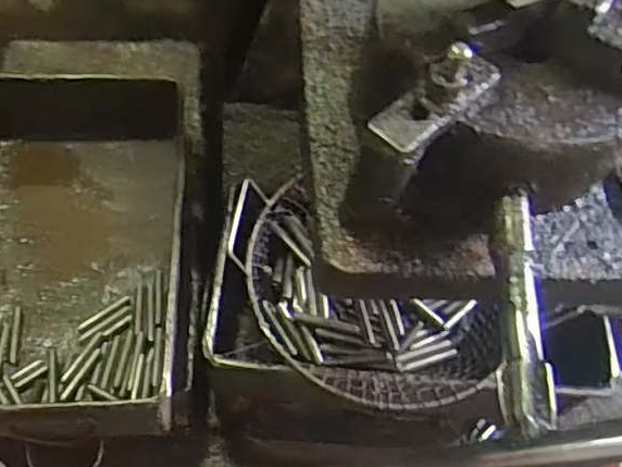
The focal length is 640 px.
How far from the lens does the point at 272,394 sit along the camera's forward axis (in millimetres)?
838

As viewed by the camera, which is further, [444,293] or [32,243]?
[32,243]

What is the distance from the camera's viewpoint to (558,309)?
74.3cm

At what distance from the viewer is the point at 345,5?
57.5cm

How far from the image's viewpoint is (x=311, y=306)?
2.523ft

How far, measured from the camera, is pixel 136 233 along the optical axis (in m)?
0.85

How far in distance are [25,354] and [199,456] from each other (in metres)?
0.28

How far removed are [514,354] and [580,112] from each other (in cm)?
15.4

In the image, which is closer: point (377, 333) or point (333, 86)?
point (333, 86)

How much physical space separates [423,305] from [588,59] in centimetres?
39.1

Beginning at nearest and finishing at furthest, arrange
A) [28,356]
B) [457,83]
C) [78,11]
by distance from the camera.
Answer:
[457,83], [28,356], [78,11]

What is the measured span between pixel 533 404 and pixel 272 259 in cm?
46.8

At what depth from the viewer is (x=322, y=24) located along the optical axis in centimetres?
55.4

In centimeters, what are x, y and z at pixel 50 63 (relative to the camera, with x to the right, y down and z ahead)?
(-41.5, -26.8, 100.4)

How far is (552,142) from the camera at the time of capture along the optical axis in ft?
1.36

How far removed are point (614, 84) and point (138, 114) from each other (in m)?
1.06

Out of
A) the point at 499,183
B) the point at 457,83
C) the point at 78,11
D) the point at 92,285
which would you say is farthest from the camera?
the point at 78,11

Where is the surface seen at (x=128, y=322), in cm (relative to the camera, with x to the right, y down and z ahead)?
(-22.4, 10.9, 75.4)

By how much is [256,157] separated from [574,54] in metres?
0.75

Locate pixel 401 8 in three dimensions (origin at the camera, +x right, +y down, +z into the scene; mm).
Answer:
(56, -147, 464)

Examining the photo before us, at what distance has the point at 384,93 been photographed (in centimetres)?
43.8

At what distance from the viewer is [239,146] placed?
1.17 m

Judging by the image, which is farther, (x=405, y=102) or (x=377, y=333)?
(x=377, y=333)
